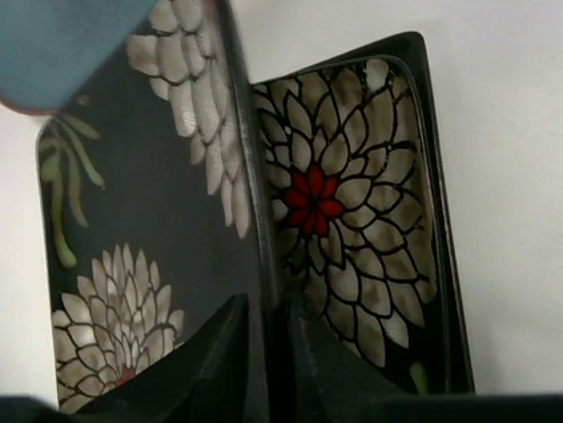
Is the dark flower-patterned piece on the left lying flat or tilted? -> It is tilted, with one edge raised.
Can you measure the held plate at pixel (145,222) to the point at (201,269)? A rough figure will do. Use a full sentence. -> The distance from the held plate at pixel (145,222) to the point at (201,269) is 42 mm.
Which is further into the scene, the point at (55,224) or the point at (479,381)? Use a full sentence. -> Between the point at (55,224) and the point at (479,381), the object deeper in the scene is the point at (55,224).
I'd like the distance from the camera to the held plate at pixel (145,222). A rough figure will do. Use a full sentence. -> From where the picture was taken, the held plate at pixel (145,222) is about 213 mm away.
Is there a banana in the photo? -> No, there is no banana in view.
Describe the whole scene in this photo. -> Two dark, squarish plates or trays decorated with pale flower petals are seen on or above a white surface, one tilted and partly covering the other. The dark fingers of a gripper are at the bottom edge, by the tilted one. Part of a smooth blue-grey object shows in the top left corner.
